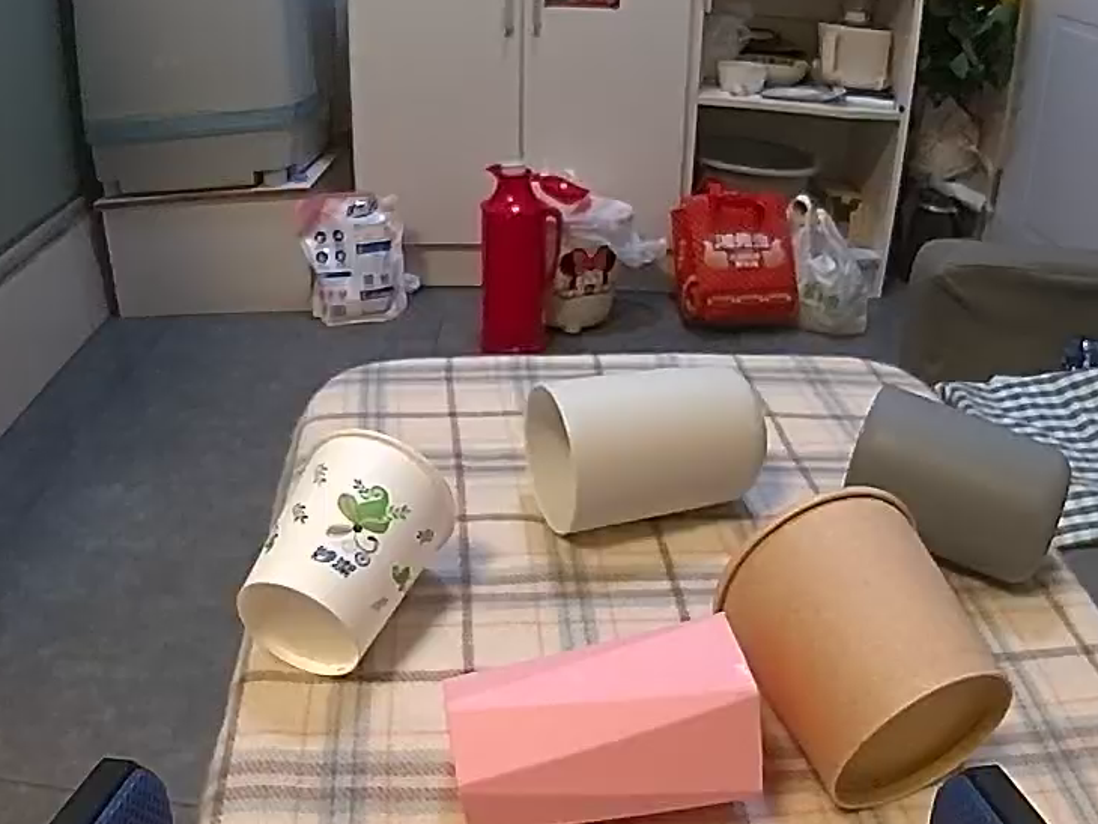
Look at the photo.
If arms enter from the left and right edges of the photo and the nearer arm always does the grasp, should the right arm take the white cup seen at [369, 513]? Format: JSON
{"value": "no"}
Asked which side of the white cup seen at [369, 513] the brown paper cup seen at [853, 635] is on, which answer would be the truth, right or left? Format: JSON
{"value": "right"}
